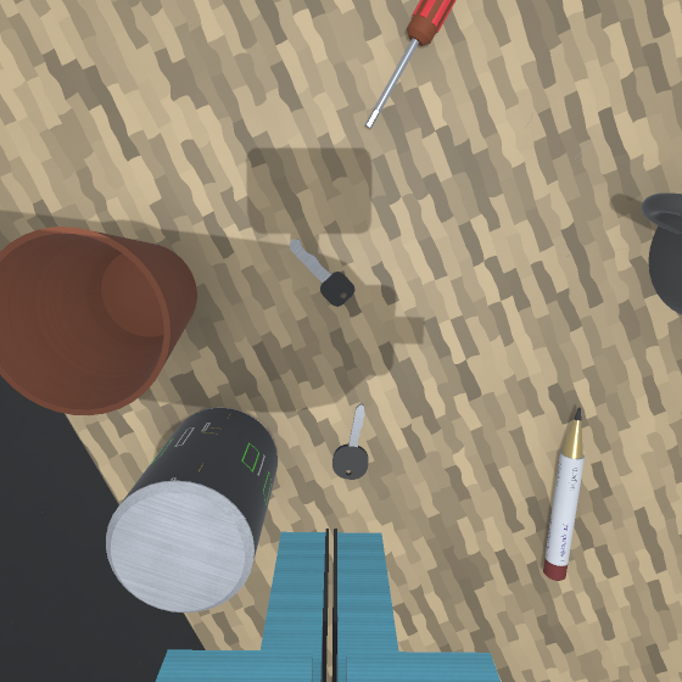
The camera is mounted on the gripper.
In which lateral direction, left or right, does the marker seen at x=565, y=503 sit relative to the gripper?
Looks like right.
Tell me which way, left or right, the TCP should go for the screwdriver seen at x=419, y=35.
Right!
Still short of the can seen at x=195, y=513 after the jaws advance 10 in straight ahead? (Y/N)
N
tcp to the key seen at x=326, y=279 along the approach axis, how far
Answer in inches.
Approximately 9.9 in.
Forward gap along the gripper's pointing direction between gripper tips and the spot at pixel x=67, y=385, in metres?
0.176 m in the pointing direction.
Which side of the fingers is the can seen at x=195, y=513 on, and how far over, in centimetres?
Estimate: 6.7 cm to the left.
